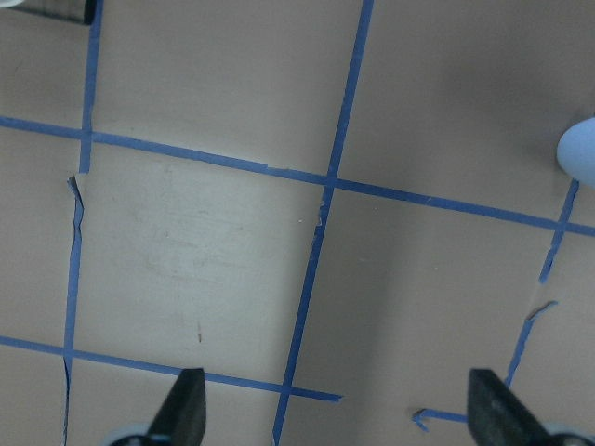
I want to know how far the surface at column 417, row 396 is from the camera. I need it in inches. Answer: Looks like 19in.
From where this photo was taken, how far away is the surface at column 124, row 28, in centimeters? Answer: I'd say 40cm.
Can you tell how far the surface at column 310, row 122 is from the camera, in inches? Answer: 16in.
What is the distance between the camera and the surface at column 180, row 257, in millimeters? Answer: Depth: 445mm.
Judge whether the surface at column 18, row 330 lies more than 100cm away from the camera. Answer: no
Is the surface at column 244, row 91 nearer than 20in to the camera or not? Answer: yes
